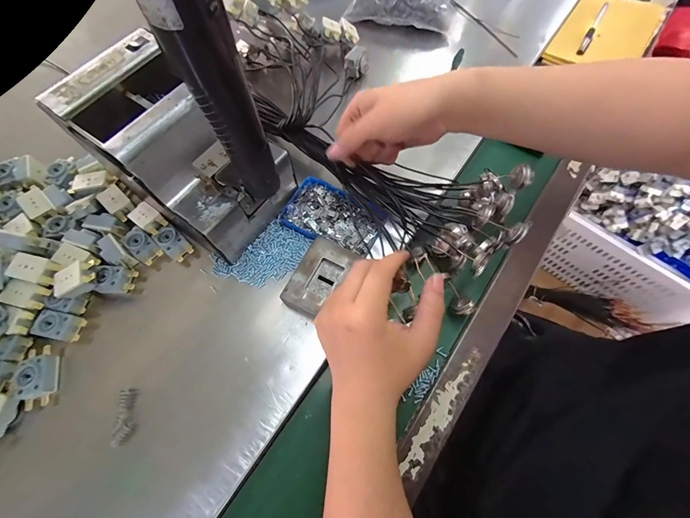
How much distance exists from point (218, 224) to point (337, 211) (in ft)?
0.450

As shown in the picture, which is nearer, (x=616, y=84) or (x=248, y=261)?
(x=616, y=84)

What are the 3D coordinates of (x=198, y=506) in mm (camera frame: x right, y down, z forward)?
(-130, 219, 279)

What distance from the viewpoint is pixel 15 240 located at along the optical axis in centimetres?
33.5

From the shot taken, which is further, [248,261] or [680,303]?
[680,303]

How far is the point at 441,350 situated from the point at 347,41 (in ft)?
1.539

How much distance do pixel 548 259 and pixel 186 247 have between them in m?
1.177

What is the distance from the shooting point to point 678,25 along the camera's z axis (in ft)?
3.661

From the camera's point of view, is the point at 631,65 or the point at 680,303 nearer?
the point at 631,65

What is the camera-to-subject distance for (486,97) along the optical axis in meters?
0.282

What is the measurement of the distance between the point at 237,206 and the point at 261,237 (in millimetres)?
70

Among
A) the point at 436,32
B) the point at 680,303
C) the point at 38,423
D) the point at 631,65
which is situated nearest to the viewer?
the point at 631,65

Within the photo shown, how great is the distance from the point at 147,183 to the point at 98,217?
150mm

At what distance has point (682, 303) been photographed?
88.2 cm

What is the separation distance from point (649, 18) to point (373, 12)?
0.475 metres

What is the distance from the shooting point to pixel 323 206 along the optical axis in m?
0.378

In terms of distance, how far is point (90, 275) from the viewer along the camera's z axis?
0.324 metres

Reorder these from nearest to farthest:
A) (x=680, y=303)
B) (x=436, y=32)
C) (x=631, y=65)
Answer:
(x=631, y=65) < (x=436, y=32) < (x=680, y=303)

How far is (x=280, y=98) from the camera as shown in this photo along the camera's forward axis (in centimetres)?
53.3

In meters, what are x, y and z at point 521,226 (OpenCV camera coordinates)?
(0.174, -0.032, 0.310)

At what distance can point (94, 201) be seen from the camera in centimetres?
37.9

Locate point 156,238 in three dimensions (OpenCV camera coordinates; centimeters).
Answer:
(-21.9, -2.4, 36.4)

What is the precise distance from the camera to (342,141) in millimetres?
308
